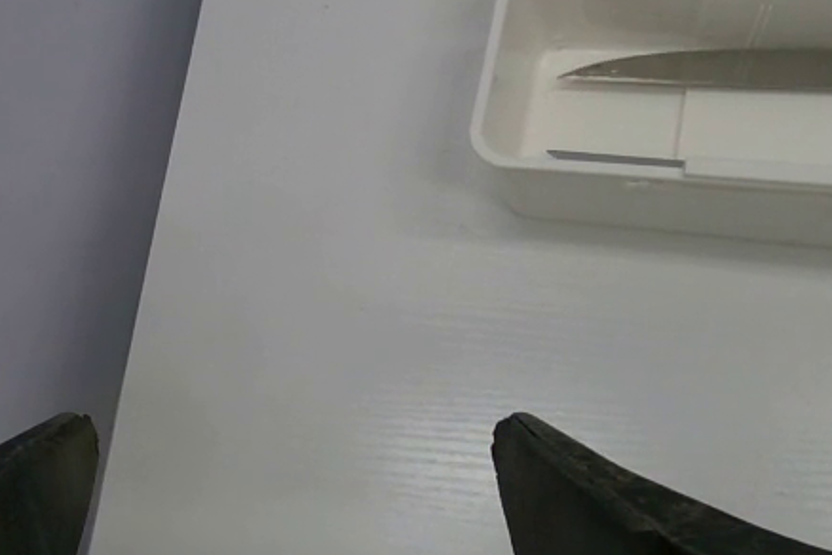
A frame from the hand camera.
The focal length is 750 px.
The lateral move that lines the hand up with the silver-bladed knife near (766, 71) is 19.1 centimetres to the right.
Along the tool axis, the silver-bladed knife near (766, 71) sits beyond the tool tip by 19.6 centimetres.
